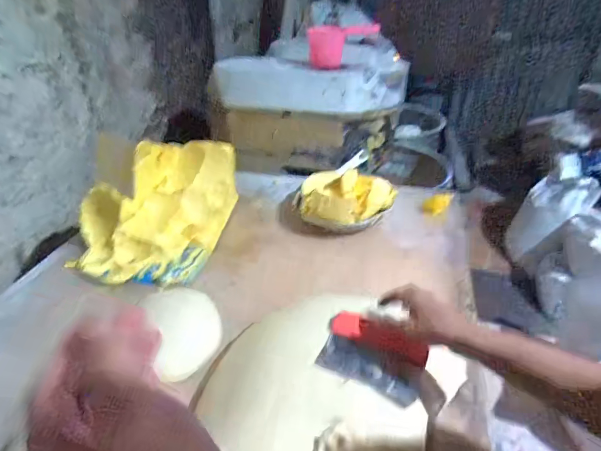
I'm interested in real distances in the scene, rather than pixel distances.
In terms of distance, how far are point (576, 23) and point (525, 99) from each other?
0.367 meters

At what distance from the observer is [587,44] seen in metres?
1.718

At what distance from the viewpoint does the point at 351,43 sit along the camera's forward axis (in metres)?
1.615

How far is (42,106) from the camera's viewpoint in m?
1.161

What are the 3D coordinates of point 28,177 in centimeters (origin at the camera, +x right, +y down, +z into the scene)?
(-86.2, -15.1, 117.5)

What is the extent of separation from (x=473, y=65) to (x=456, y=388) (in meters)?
1.708

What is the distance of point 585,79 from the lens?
1832mm

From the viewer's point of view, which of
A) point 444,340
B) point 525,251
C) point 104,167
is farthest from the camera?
point 525,251

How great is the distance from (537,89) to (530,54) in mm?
227

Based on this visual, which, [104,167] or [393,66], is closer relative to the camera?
[104,167]

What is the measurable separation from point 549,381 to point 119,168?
1.418m

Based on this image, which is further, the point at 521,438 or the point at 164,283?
the point at 521,438

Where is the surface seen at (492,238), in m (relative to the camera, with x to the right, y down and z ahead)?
(1.060, 0.073, 2.041)

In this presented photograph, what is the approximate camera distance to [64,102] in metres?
1.210

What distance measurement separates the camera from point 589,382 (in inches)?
14.22

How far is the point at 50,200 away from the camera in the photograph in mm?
1234

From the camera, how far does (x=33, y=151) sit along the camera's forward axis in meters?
1.175

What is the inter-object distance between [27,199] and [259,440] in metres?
1.086

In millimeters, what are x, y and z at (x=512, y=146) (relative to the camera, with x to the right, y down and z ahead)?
(1176, -436, 2050)

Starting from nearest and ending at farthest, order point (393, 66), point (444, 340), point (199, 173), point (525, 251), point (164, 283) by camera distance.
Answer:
1. point (444, 340)
2. point (164, 283)
3. point (199, 173)
4. point (393, 66)
5. point (525, 251)

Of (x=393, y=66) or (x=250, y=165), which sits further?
(x=393, y=66)

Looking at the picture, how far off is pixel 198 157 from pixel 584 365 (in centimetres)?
84.4

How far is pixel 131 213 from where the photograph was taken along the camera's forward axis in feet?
2.772
